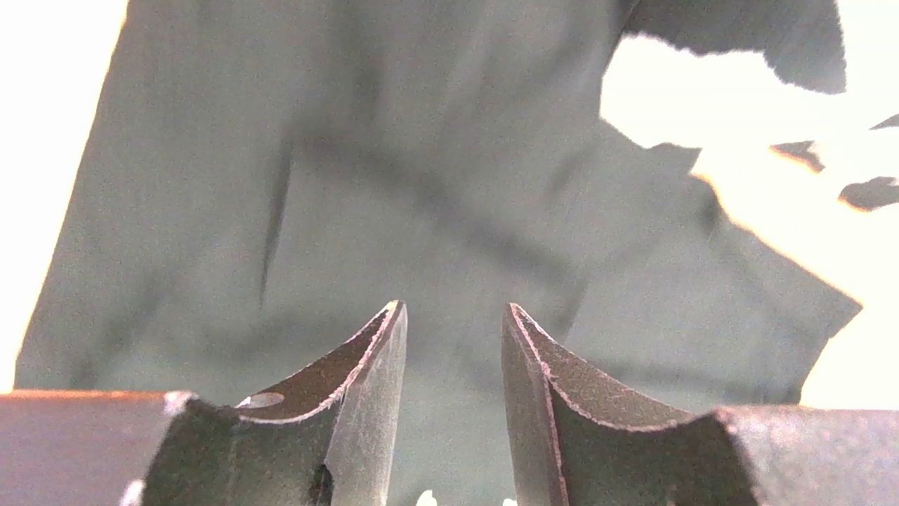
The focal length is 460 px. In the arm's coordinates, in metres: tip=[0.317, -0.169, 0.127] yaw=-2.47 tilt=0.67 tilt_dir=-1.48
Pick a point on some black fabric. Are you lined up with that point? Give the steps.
Black fabric: at (354, 155)
Spot straight below the gripper: (368, 225)
Error right in the picture ≈ -0.005 m
Error up in the picture ≈ 0.039 m
Picture right, in the arm's axes = (cos(yaw), sin(yaw)) = (cos(-2.47), sin(-2.47)) = (-0.783, -0.622)
Picture up, in the arm's axes = (-sin(yaw), cos(yaw)) = (0.622, -0.783)
Move = error right × picture right + error up × picture up = -0.005 × (-0.783, -0.622) + 0.039 × (0.622, -0.783) = (0.028, -0.027) m
Target = tip + move = (0.317, -0.169) + (0.028, -0.027) = (0.345, -0.196) m
Length of the move = √(0.028² + (-0.027)²) = 0.039 m
Lined up (within 0.02 m)? 0.039 ≥ 0.02, so no
